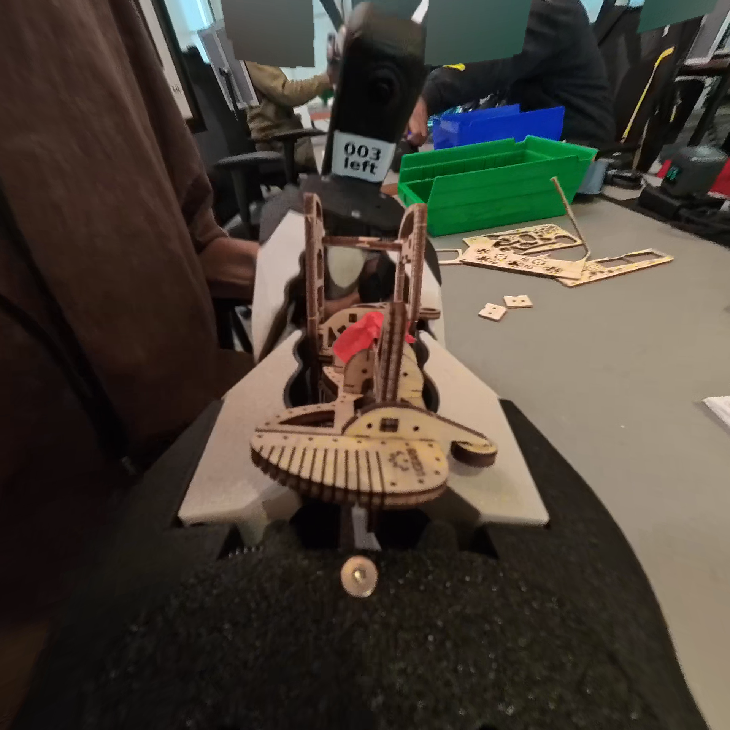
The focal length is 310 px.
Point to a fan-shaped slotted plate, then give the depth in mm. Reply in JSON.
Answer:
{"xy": [351, 458], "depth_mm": 64}

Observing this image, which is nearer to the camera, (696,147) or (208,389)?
(208,389)

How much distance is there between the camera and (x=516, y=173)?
511mm

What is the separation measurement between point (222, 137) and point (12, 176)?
5.577ft

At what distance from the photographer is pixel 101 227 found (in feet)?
0.566

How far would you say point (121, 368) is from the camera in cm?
19.0

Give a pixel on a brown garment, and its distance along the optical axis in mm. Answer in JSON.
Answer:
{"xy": [99, 197], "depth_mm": 170}

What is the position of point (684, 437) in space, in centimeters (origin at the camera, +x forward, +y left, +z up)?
(24.5, -25.6, -5.8)

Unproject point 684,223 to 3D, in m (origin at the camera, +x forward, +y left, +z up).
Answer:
(0.478, -0.499, 0.221)

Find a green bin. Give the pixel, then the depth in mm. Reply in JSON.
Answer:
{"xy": [494, 178], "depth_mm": 510}

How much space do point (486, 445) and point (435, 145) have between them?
1.142 metres

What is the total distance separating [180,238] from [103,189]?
0.061 metres

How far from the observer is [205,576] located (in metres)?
0.050

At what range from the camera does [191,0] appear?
3461 mm

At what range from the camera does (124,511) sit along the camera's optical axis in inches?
2.48

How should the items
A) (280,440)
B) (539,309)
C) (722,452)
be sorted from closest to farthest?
(280,440) → (722,452) → (539,309)

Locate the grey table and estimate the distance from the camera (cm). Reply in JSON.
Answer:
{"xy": [592, 395], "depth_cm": 28.3}

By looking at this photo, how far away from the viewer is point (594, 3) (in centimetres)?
241.2

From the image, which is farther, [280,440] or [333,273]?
[333,273]

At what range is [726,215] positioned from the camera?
0.467 meters

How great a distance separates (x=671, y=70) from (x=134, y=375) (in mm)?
1723
